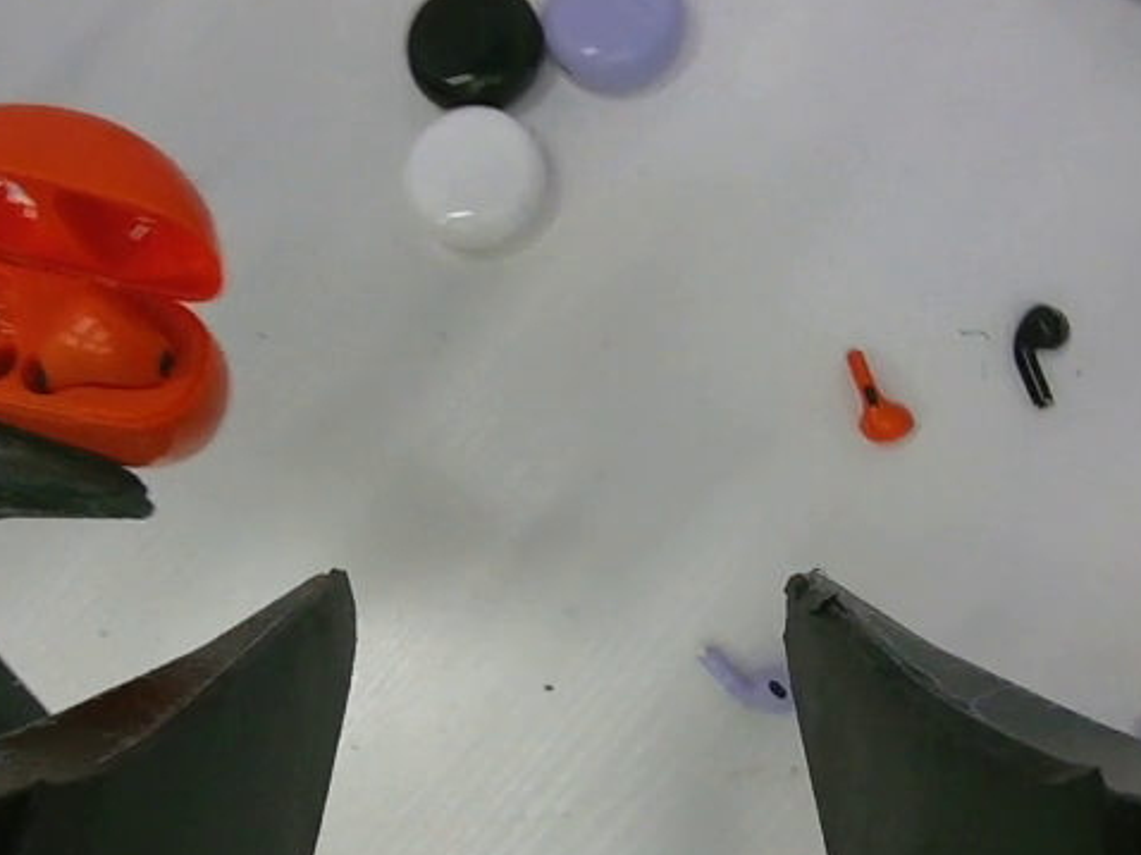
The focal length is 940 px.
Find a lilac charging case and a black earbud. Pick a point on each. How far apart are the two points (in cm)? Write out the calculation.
Lilac charging case: pixel (614, 13), depth ≈ 31.4 cm
Black earbud: pixel (1044, 328), depth ≈ 29.1 cm
Difference across the image ≈ 17.4 cm
Depth difference = 31.4 − 29.1 = 2.3 cm
Distance = √(difference across the image² + depth difference²) = √(17.4² + 2.3²) = 17.6 cm
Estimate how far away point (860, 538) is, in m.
0.30
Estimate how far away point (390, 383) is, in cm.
32.4
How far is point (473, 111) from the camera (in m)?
0.32
